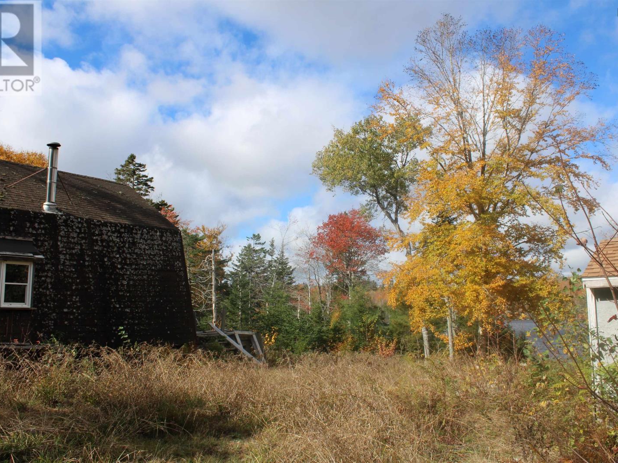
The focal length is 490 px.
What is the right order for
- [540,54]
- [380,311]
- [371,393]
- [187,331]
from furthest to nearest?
[380,311] → [540,54] → [187,331] → [371,393]

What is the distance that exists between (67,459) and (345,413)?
3.90 m

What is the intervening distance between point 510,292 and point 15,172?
1724cm

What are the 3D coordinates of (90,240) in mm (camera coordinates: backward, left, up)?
(-15055, 6672, -281)

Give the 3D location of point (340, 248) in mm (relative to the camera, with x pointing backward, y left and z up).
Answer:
(-38003, -2454, -1311)

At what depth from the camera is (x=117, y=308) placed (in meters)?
15.0

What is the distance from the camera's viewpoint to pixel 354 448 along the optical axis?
6.33 metres

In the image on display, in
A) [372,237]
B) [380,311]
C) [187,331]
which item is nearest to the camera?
[187,331]

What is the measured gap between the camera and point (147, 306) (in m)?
15.8

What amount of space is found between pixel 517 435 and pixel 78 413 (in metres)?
6.39

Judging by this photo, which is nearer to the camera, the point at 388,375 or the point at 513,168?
the point at 388,375

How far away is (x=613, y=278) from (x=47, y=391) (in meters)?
9.66

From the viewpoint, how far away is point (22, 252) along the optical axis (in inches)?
514

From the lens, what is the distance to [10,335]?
12616 mm

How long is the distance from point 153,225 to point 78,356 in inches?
209

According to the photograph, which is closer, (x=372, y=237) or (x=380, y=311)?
(x=380, y=311)

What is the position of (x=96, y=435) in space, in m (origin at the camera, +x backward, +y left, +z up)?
(-6.93, 2.99, -2.88)

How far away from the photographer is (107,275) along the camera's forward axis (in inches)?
595

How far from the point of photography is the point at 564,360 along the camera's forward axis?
738 cm

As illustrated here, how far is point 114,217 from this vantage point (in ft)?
53.5

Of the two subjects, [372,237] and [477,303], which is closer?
[477,303]

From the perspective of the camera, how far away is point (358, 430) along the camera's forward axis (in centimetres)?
686

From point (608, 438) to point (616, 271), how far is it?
4.04m
